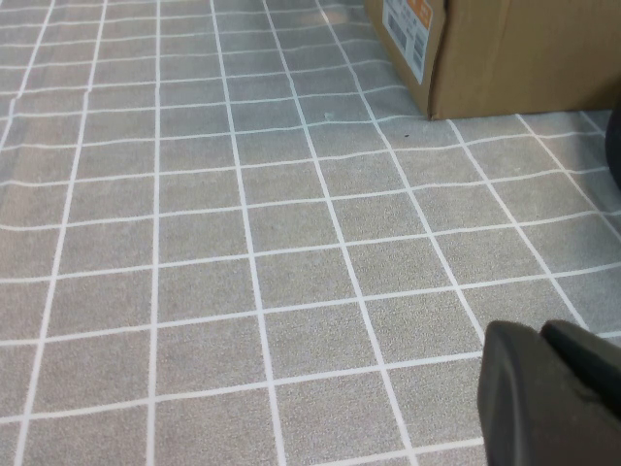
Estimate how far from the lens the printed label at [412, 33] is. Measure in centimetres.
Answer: 40.7 centimetres
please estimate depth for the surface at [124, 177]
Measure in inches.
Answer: 13.9 inches
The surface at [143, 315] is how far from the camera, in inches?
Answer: 10.8 inches
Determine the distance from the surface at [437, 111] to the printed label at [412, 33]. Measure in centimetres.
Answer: 6.0 centimetres
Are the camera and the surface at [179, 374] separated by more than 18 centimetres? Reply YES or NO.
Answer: YES
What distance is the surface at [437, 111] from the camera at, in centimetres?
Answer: 39.1 centimetres
